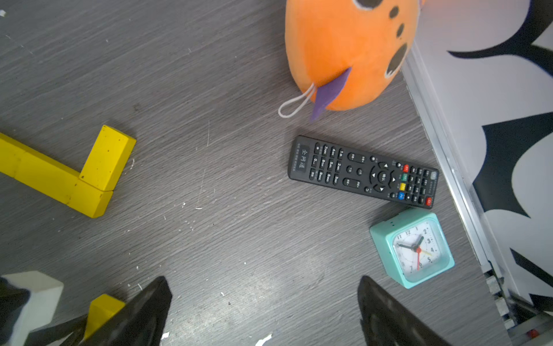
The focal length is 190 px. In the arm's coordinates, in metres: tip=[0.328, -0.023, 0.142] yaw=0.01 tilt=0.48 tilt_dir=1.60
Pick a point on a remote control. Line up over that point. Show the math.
Remote control: at (363, 172)
Where the gripper would land: (270, 222)
Error right in the picture ≈ 0.101 m
Error up in the picture ≈ 0.055 m
Picture right, in the arm's axes = (cos(yaw), sin(yaw)) = (cos(0.01), sin(0.01)) = (1.000, 0.010)
Picture up, in the arm's axes = (-sin(yaw), cos(yaw)) = (-0.010, 1.000)
Move = error right × picture right + error up × picture up = 0.101 × (1.000, 0.010) + 0.055 × (-0.010, 1.000) = (0.100, 0.056) m
Target = tip + move = (0.328, -0.023) + (0.100, 0.056) = (0.428, 0.033) m
Length of the move = √(0.100² + 0.056²) = 0.115 m
Lined up to begin with (within 0.02 m)? 0.115 ≥ 0.02, so no
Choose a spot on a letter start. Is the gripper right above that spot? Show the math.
Letter start: at (59, 176)
Where the gripper would land: (270, 222)
Error right in the picture ≈ -0.228 m
Error up in the picture ≈ 0.049 m
Picture right, in the arm's axes = (cos(yaw), sin(yaw)) = (cos(0.01), sin(0.01)) = (1.000, 0.010)
Picture up, in the arm's axes = (-sin(yaw), cos(yaw)) = (-0.010, 1.000)
Move = error right × picture right + error up × picture up = -0.228 × (1.000, 0.010) + 0.049 × (-0.010, 1.000) = (-0.228, 0.047) m
Target = tip + move = (0.328, -0.023) + (-0.228, 0.047) = (0.100, 0.024) m
Length of the move = √((-0.228)² + 0.047²) = 0.233 m
Lined up (within 0.02 m)? 0.233 ≥ 0.02, so no
